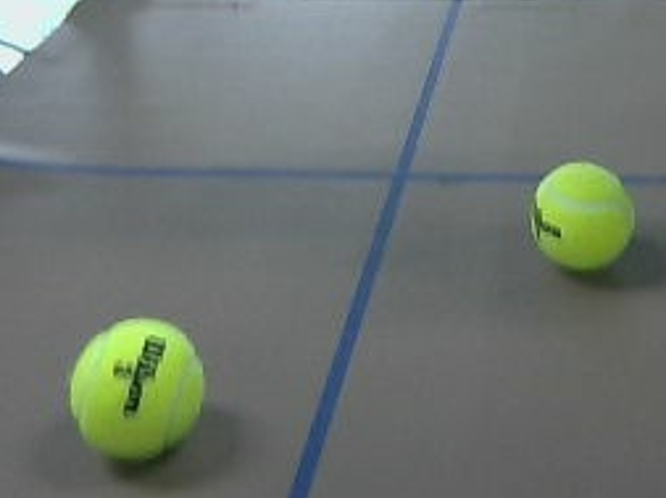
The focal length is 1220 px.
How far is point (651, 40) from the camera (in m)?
1.16
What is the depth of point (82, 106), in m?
1.05
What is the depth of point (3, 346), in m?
0.74
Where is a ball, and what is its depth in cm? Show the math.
Location: (138, 378)
Edges: (136, 320), (136, 459)
Size in the image = 459 - 320 = 139 px
Real size ≈ 7.1 cm
Depth = focal length × real size / size in the image = 1220 × 7.1 / 139 = 62.3 cm
